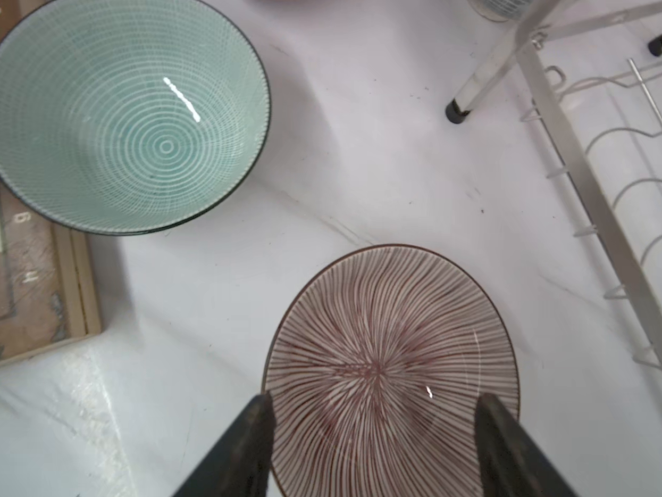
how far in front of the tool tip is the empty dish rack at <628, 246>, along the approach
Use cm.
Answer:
Looks like 7.6 cm.
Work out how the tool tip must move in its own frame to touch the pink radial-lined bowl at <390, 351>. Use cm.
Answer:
You'd move 1.3 cm to the right, 6.9 cm down and 8.5 cm forward.
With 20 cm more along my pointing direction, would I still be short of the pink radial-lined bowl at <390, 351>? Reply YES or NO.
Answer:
NO.
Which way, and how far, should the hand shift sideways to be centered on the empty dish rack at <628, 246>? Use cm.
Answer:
Something like 12.0 cm to the right.
